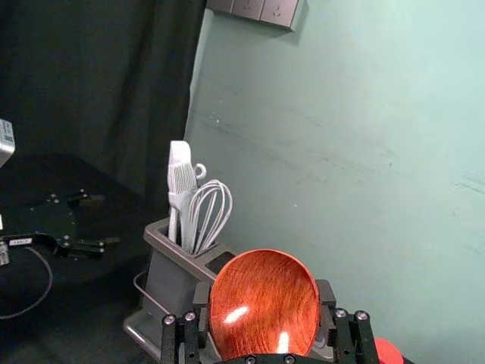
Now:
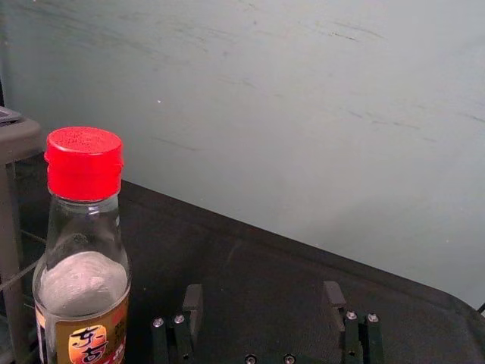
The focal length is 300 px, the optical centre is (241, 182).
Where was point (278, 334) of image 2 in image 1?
out of view
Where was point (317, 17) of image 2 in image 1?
[446, 169]
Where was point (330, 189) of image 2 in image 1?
[441, 308]
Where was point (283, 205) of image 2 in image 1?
[391, 311]
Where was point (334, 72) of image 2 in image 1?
[457, 212]
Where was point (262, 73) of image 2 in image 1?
[390, 202]
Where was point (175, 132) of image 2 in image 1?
[304, 230]
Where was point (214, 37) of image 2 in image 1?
[352, 168]
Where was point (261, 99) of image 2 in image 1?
[385, 221]
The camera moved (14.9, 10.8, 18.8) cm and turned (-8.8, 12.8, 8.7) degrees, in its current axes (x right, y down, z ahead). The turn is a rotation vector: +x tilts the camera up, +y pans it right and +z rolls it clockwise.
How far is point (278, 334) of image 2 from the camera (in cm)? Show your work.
Match in image 1: out of view, so can't triangulate
Estimated depth ≈ 27.1 cm
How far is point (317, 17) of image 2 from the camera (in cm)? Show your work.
Match in image 1: (446, 169)
Lens distortion: small
With the camera's turn undone = (446, 169) rotated by (8.8, -12.8, -8.7) degrees = (356, 103)
Shift in y = 103 - 17 = 86 px
Pixels from centre = 103 - 182 = -79 px
Depth = (focal length × move down - pixels from centre × move ahead) / shift = (300 × 10.8 - (-79) × 18.8) / 86 = (3240 - (-1485.2)) / 86 = 4725.2 / 86 = 54.9 cm
